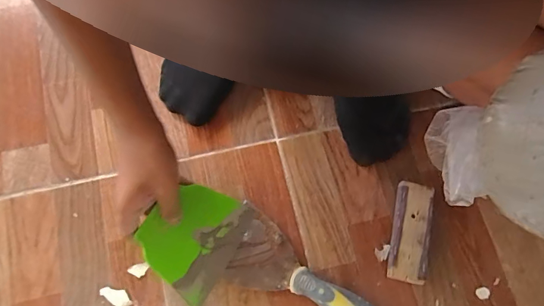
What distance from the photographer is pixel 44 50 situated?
557 millimetres

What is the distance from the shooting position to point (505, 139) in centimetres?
14.3

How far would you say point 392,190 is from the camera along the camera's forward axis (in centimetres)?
51.5

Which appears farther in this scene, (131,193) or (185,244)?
(185,244)

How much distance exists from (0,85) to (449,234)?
617 millimetres

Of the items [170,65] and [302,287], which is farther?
[170,65]

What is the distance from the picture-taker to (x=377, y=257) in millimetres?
488

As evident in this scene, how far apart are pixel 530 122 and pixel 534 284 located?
1.487 feet

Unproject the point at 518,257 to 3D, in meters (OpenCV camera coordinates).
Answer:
(0.305, 0.130, 0.496)

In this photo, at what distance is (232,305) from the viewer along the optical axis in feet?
1.520

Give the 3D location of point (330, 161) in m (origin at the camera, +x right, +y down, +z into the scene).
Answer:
(0.077, 0.011, 0.526)

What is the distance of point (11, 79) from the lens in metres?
0.545

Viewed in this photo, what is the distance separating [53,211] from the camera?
0.492 meters

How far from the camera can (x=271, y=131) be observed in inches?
21.14

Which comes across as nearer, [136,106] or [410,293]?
[136,106]

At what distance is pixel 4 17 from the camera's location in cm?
57.6

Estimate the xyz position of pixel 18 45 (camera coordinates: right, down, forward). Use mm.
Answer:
(-349, -148, 559)

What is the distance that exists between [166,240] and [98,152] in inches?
6.68

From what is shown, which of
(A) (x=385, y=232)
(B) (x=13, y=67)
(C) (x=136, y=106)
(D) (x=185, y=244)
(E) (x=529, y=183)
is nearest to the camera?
(E) (x=529, y=183)

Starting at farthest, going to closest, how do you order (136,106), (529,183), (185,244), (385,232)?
(385,232)
(185,244)
(136,106)
(529,183)

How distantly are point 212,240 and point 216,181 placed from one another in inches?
3.24

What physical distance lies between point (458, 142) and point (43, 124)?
1.680 feet

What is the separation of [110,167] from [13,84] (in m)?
0.181
